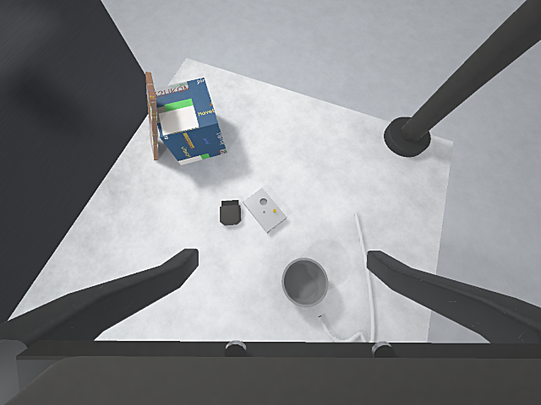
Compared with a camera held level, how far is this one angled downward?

roughly 72 deg

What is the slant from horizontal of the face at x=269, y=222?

roughly 1 deg

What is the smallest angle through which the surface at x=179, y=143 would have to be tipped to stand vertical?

roughly 0 deg

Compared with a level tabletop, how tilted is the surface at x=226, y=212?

roughly 0 deg

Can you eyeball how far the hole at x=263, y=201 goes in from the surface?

roughly 1.0cm

